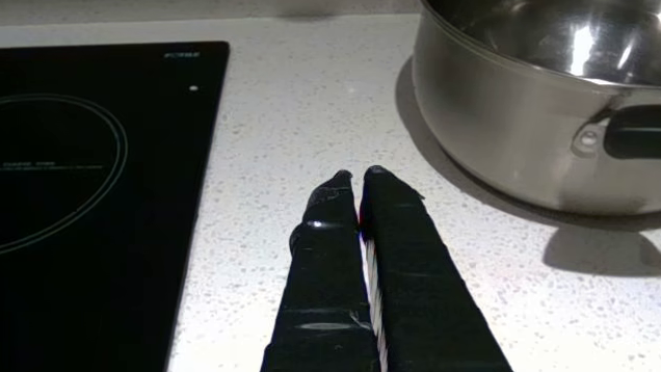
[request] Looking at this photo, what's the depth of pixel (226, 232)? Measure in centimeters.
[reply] 38cm.
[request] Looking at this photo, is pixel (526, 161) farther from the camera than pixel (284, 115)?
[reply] No.
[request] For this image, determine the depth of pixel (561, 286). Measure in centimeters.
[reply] 35cm.
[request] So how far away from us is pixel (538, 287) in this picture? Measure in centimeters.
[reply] 35cm.
